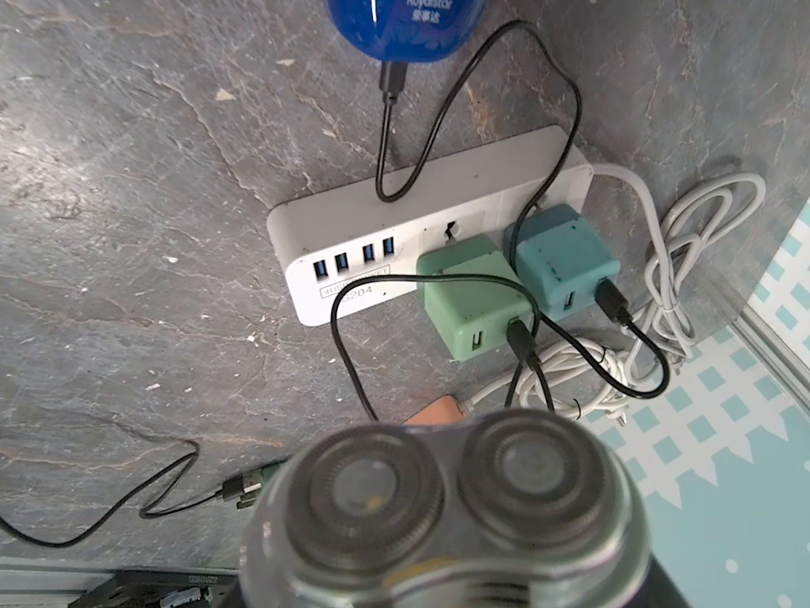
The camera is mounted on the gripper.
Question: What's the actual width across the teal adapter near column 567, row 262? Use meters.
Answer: 0.043

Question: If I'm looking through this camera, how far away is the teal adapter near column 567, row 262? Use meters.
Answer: 0.235

